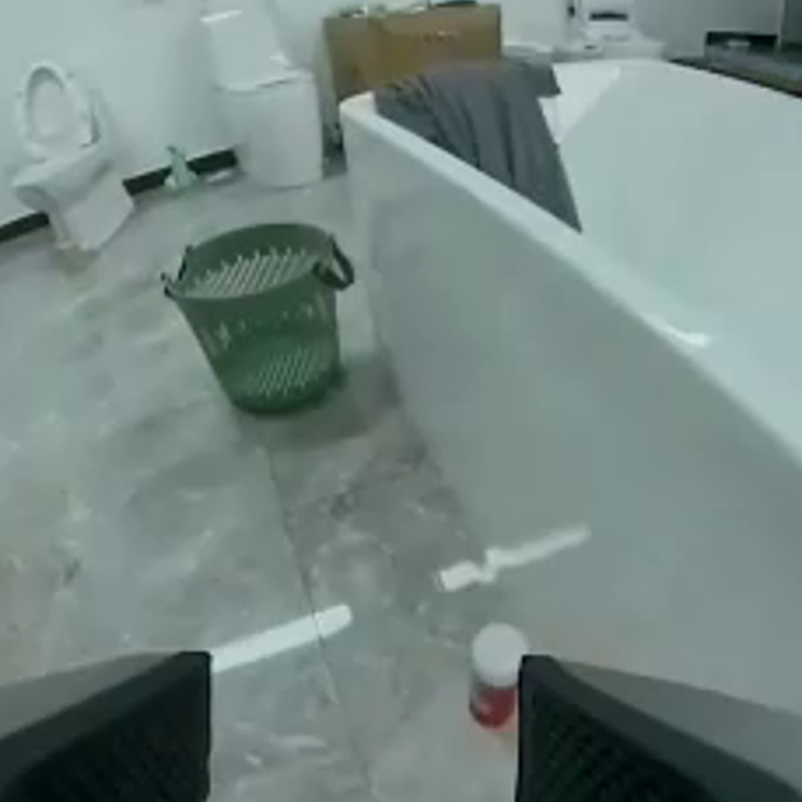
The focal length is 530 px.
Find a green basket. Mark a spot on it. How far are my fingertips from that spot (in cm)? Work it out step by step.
Where the fingertips would meet: pixel (339, 651), depth ≈ 10.7 cm
Green basket: pixel (253, 295), depth ≈ 90.9 cm
Forward = object depth - fingertip depth = 90.9 - 10.7 = 80.2 cm
Right of the fingertips ≈ -20.2 cm
Down from the fingertips ≈ -24.1 cm
Distance = √(forward² + right² + down²) = √(80.2² + (-20.2)² + (-24.1)²) = 86.1 cm
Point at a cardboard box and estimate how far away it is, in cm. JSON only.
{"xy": [372, 47], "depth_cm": 193.5}
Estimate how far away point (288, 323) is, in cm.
99.5
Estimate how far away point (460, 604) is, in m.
0.751
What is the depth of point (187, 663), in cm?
8.6
